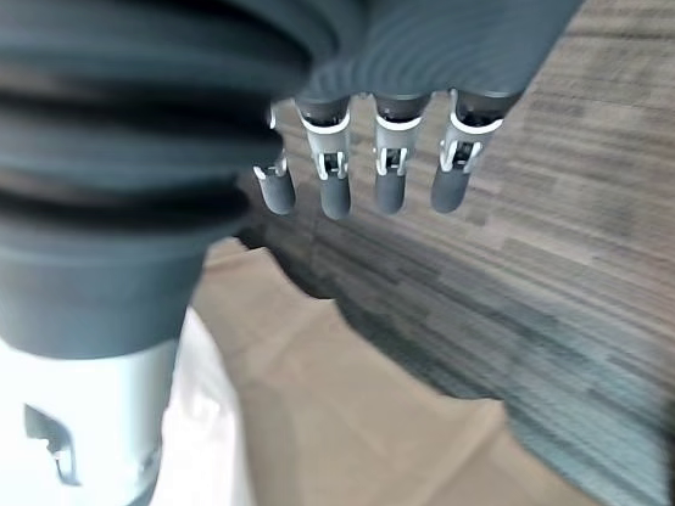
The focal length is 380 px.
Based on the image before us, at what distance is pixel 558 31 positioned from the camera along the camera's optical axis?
0.262 ft

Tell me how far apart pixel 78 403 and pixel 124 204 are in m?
0.045

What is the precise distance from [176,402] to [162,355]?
0.345 meters

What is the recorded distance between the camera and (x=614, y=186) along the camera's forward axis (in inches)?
17.96

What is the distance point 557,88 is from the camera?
48.2 cm

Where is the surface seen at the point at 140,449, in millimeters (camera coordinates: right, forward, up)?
(-45, 86, -45)

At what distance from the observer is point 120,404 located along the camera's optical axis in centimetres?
7.7

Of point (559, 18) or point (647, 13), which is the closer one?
point (559, 18)

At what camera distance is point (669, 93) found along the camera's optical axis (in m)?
0.410

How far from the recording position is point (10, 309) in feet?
0.207

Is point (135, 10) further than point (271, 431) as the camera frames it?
No

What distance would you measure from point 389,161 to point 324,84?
0.268 ft

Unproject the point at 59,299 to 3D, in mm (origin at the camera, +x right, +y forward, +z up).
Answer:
(-46, 62, -8)

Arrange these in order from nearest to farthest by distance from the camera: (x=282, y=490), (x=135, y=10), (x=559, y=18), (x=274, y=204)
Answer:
(x=135, y=10), (x=559, y=18), (x=274, y=204), (x=282, y=490)

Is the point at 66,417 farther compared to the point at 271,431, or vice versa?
the point at 271,431

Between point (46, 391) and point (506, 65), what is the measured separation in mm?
115

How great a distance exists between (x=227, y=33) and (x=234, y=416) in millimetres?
390

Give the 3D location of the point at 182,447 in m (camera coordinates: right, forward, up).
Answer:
(-0.141, 0.338, -0.176)

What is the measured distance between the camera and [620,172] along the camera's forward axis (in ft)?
1.477

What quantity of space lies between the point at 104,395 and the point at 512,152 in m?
0.563

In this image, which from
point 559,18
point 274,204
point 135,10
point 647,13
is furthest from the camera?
point 647,13

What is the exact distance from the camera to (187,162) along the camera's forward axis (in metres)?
0.058

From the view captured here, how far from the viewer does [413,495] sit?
350 millimetres
